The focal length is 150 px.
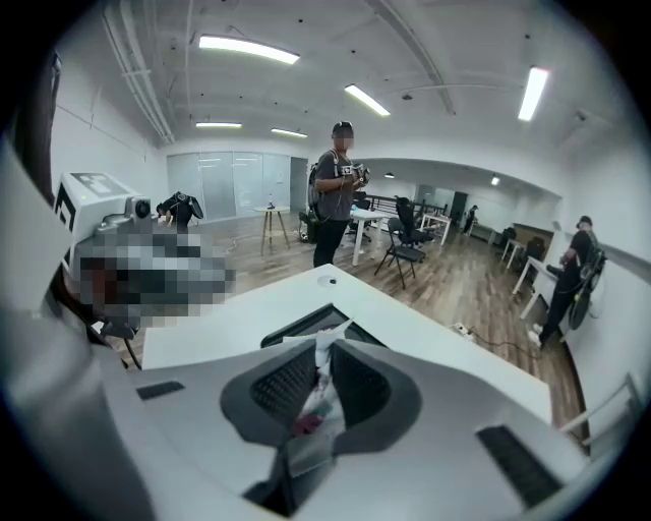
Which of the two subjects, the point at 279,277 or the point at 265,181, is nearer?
the point at 279,277

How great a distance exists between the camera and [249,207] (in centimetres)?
495.4

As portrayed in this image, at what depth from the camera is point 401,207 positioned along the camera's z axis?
7.140 ft

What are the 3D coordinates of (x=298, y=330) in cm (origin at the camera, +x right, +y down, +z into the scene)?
(-4.2, 10.0, 21.8)

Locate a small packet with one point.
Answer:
(311, 407)

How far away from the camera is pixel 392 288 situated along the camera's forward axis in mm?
1763

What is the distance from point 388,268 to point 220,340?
7.471ft

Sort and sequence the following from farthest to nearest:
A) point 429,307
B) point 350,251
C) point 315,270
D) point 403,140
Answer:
1. point 403,140
2. point 350,251
3. point 429,307
4. point 315,270

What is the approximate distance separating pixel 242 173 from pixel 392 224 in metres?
5.21

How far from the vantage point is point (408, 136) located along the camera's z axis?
3.02 m

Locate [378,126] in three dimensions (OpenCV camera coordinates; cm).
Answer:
(146.3, -386.1, 335.6)

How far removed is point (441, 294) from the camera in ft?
5.55

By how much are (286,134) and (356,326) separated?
22.136 ft

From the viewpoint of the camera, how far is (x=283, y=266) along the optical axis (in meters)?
2.17

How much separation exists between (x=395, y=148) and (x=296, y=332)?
491.0cm

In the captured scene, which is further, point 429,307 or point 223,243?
point 223,243

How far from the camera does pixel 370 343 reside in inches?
8.16

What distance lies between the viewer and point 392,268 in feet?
7.29
